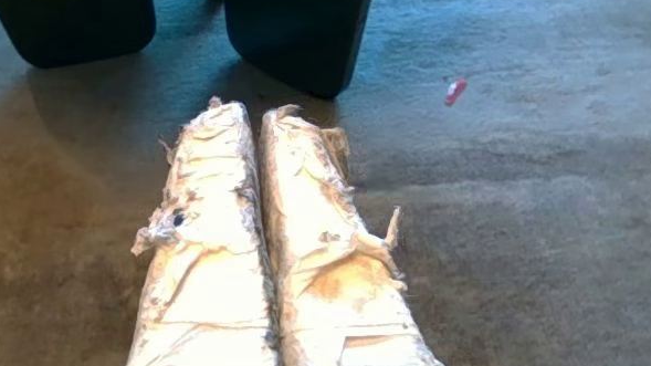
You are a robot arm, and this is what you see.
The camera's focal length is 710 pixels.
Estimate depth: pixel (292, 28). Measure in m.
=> about 1.088 meters
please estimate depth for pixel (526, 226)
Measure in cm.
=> about 98.7 centimeters
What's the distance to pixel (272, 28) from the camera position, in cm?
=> about 112.0 centimeters
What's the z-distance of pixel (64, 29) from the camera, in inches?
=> about 45.1 inches
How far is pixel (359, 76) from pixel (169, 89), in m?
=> about 0.318 meters
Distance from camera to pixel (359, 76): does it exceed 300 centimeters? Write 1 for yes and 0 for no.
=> 0
